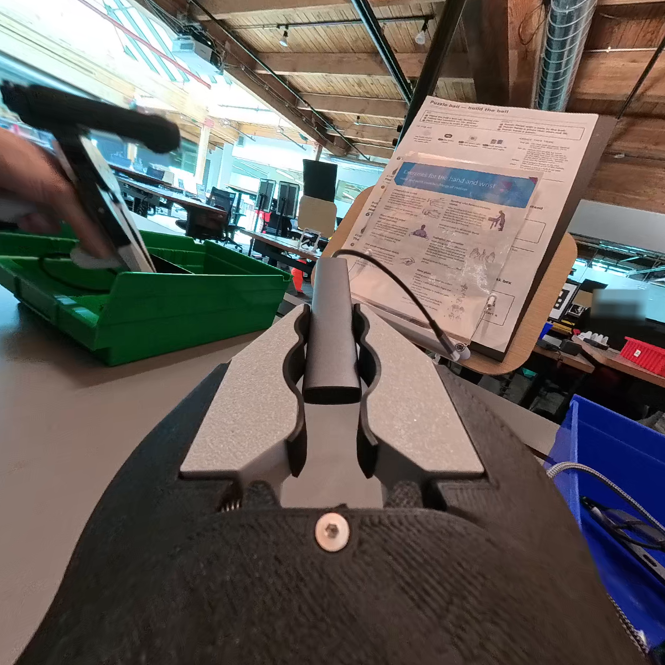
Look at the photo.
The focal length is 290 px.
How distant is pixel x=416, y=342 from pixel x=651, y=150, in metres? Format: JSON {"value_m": 5.753}
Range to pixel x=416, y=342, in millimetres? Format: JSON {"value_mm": 409}
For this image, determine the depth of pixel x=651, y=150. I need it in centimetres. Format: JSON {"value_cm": 374.1}
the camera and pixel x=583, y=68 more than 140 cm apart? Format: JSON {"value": true}
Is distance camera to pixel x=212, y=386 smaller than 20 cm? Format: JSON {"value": true}
